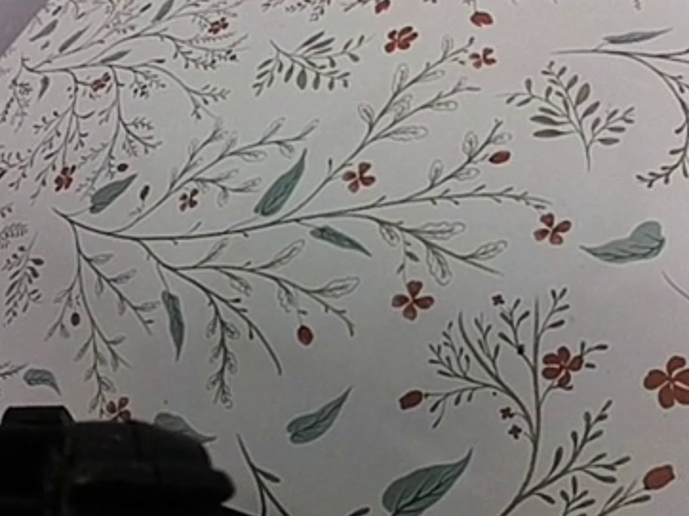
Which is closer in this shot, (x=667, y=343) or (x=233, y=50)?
(x=667, y=343)

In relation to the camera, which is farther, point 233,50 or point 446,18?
point 233,50

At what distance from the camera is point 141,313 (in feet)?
0.910

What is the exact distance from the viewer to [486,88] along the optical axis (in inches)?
10.17

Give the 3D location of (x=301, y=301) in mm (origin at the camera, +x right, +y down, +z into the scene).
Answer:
(-16, 17, 246)

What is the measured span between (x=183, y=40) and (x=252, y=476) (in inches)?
10.55

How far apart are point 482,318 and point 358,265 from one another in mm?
54

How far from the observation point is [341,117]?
0.932ft

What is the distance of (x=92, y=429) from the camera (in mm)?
49

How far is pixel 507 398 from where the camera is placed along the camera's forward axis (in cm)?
19.6

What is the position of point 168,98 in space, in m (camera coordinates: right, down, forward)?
(-0.099, -0.090, 0.350)

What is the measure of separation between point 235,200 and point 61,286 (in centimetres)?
10.6

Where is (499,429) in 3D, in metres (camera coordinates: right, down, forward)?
(0.048, 0.053, 0.192)

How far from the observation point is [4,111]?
44.2cm

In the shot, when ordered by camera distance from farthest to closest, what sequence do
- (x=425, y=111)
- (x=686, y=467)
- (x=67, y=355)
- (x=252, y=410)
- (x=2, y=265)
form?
(x=2, y=265)
(x=67, y=355)
(x=425, y=111)
(x=252, y=410)
(x=686, y=467)

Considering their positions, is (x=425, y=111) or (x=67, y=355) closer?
(x=425, y=111)

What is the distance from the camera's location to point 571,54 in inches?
9.84

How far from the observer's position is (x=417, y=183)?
0.249m

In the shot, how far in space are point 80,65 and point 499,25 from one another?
11.57 inches

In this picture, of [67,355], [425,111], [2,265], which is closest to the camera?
[425,111]

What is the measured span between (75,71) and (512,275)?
1.143 feet

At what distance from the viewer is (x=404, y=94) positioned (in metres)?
0.276

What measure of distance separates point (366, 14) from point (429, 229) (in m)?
0.138
